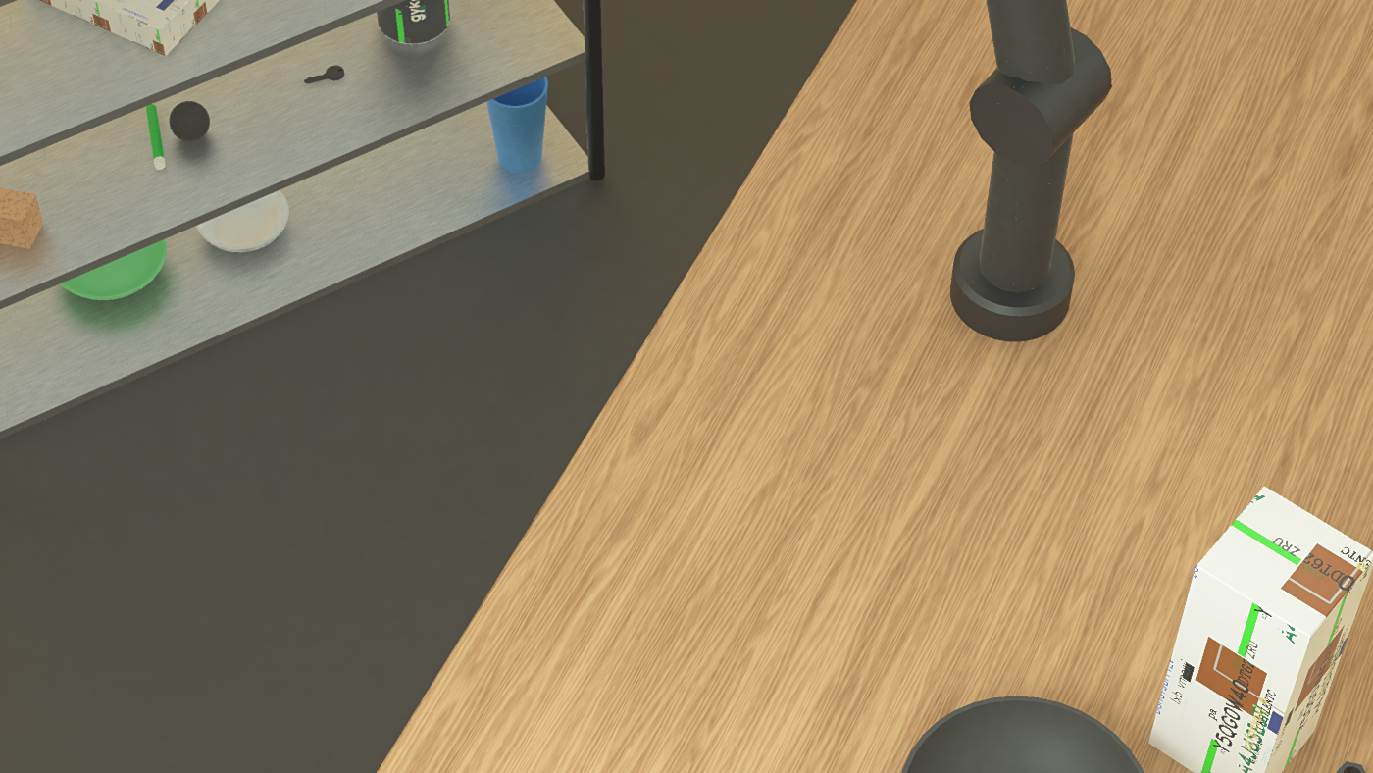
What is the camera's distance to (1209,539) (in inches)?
68.91

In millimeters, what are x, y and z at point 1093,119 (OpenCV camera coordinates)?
(290, -191, 1974)

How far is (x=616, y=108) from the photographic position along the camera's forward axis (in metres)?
3.031

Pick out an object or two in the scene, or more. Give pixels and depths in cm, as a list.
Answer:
- box [1259,640]: 151.4 cm

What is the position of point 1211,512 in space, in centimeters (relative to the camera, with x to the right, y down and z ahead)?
(33.4, 8.0, 176.3)

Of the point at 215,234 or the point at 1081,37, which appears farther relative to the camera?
the point at 215,234

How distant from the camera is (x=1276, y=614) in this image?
1490mm

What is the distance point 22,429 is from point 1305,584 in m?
1.601

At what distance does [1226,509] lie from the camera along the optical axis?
176.4 cm

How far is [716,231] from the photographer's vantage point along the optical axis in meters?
1.906

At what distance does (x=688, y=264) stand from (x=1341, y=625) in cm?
142.3

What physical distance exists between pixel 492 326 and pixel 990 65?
94.8 cm

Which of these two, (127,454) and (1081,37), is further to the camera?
(127,454)

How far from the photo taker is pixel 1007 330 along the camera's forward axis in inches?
72.18

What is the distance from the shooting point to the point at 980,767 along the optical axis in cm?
163.6

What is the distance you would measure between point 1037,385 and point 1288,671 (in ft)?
1.185

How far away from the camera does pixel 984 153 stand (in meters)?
1.953

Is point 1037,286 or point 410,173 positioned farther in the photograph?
point 410,173
